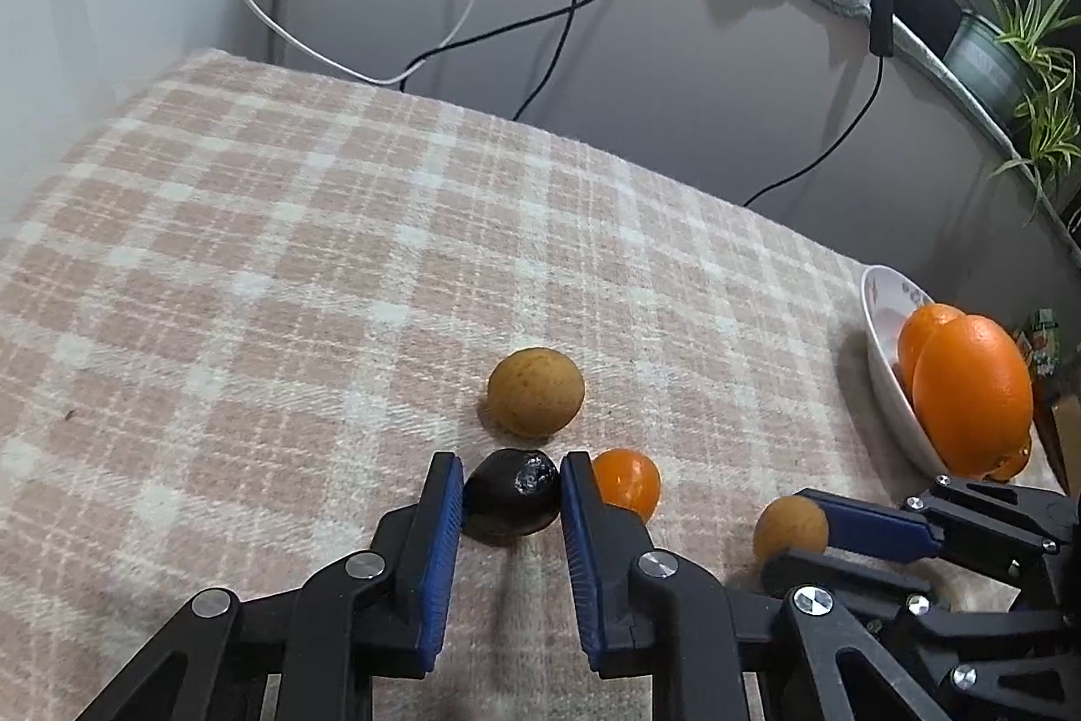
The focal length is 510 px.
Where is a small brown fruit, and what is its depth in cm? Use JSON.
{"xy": [537, 389], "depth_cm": 13.9}
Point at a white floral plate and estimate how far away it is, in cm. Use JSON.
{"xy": [889, 295], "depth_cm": 26.9}
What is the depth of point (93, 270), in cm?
13.1
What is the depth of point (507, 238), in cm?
20.6
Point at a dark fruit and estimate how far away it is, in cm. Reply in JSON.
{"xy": [514, 495], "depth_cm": 11.7}
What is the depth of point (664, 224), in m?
0.256
